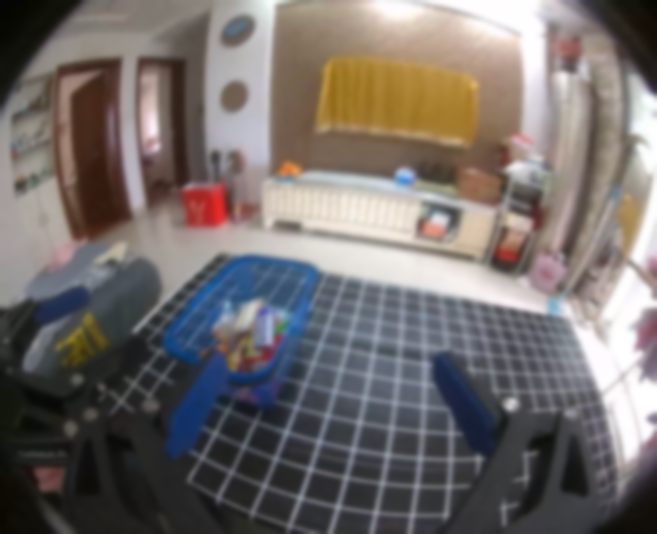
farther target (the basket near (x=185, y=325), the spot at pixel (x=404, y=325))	The spot at pixel (x=404, y=325)
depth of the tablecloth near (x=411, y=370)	0.4 m
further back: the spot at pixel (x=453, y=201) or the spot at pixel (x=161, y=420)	The spot at pixel (x=453, y=201)
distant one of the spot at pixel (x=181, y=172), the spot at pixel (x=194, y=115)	The spot at pixel (x=181, y=172)
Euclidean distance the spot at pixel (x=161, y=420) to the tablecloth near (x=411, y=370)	0.4 m
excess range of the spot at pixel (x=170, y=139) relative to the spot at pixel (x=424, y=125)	1.3 m
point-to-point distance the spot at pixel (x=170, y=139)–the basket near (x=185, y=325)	3.9 m
